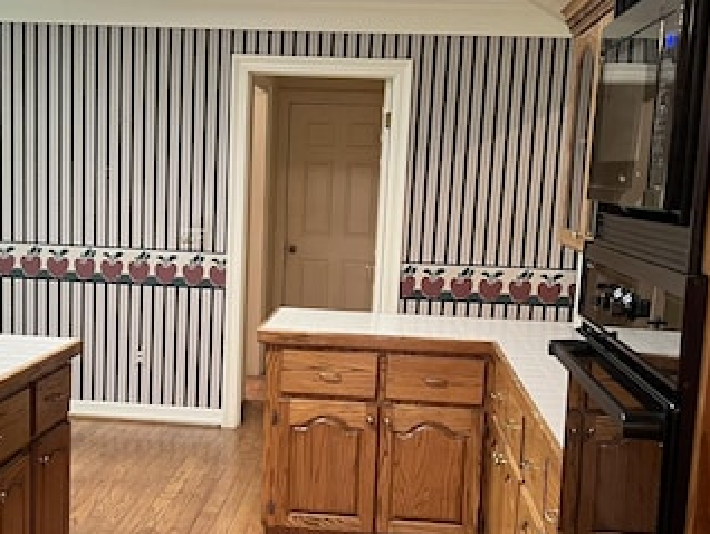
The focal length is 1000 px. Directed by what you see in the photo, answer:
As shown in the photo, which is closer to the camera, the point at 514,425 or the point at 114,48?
the point at 514,425

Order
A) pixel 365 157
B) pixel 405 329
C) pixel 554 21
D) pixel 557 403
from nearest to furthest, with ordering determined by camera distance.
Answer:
1. pixel 557 403
2. pixel 405 329
3. pixel 554 21
4. pixel 365 157

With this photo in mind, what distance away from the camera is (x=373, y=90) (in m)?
7.03

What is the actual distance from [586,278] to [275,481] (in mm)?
2183

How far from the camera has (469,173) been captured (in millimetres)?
5665

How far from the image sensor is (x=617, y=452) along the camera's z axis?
1.53m

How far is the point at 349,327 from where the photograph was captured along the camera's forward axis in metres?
3.92

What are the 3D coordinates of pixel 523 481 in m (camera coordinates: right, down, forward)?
(0.47, 0.60, 2.82)

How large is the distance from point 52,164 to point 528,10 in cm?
278

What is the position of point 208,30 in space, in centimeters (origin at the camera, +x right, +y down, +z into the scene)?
(-83, -132, 566)

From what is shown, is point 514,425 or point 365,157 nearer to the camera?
point 514,425

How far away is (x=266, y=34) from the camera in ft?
18.6

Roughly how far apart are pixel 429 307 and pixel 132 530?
2.33 metres

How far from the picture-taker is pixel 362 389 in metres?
3.76

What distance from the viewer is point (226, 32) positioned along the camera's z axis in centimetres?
567

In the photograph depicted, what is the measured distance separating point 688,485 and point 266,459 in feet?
9.24

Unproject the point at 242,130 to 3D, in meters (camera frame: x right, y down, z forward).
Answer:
(-0.64, -0.77, 5.71)

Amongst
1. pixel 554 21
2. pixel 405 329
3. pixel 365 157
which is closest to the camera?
pixel 405 329

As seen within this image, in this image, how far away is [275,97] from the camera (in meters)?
7.05

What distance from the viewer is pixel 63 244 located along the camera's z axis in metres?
5.82

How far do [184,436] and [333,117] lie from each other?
8.69 ft

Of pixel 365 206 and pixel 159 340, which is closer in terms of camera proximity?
pixel 159 340

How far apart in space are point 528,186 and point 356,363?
7.41ft
